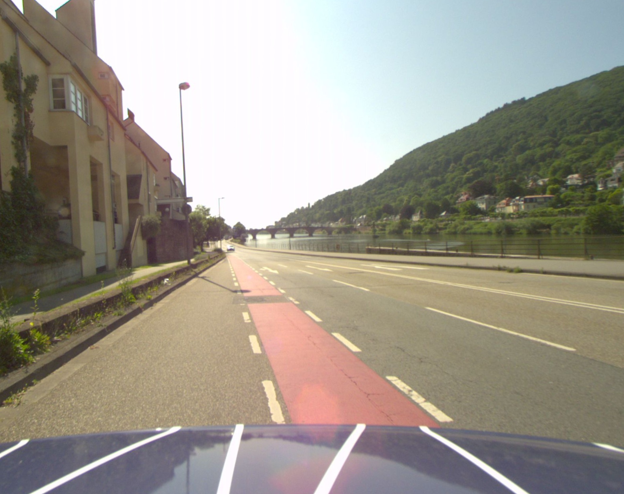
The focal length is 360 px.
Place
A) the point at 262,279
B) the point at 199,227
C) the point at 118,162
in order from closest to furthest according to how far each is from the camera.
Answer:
1. the point at 262,279
2. the point at 118,162
3. the point at 199,227

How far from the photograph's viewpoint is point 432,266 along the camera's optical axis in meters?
22.5

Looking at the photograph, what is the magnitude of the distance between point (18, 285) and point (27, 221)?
9.64 ft

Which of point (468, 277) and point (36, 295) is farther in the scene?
point (468, 277)

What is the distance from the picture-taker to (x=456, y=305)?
953 cm

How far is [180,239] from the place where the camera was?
108ft

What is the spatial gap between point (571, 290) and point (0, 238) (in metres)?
16.7

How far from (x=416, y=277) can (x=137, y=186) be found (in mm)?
22789

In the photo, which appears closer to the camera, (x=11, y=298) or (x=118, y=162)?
(x=11, y=298)

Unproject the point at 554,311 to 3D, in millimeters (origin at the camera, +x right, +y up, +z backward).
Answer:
(4986, -1363, -8890)

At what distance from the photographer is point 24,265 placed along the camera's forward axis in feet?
29.4

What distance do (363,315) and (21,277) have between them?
9390mm

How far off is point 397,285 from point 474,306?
165 inches

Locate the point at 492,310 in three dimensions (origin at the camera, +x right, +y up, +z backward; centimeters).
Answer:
(376, -138, -879)

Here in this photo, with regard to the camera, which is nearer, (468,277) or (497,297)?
(497,297)

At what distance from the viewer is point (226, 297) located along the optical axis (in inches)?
418

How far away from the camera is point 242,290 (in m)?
12.0

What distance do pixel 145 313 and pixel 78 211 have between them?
27.8 ft

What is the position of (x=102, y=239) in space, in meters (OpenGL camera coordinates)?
(-10.72, 0.39, -16.49)

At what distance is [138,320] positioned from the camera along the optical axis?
747 centimetres

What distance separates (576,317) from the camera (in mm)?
8288

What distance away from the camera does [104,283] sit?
42.3ft

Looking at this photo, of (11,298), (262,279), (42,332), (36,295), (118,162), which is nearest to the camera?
(42,332)
